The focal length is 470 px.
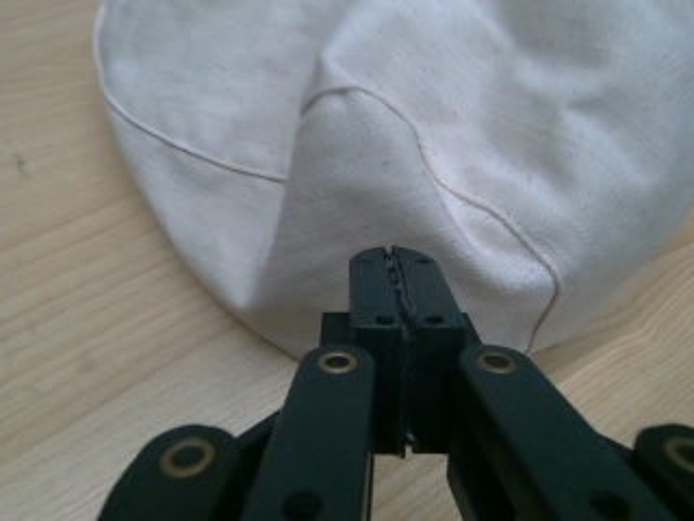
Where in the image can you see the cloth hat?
(421,140)

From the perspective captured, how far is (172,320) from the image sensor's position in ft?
0.518

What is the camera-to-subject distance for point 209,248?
0.541ft

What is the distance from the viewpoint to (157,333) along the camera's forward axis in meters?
0.155

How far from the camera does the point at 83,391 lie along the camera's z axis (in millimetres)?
143

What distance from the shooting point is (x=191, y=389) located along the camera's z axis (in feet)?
0.479

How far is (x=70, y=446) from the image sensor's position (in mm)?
135

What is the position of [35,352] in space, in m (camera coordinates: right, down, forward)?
(-0.101, 0.030, 0.149)

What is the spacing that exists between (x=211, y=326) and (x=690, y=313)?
0.172 meters

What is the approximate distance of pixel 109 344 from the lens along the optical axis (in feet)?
0.498

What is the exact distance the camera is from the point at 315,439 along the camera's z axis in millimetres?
57

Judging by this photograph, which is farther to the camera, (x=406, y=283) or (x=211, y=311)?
(x=211, y=311)

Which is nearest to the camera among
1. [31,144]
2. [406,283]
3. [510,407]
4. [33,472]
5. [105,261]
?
[510,407]

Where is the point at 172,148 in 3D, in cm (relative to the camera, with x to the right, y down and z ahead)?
(-6.8, -4.3, 18.0)

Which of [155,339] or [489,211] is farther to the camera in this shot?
[155,339]

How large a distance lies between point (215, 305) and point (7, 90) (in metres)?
0.157

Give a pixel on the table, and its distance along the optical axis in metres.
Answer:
[18,359], 0.147 metres

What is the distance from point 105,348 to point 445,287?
117 mm

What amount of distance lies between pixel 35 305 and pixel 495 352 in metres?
0.155
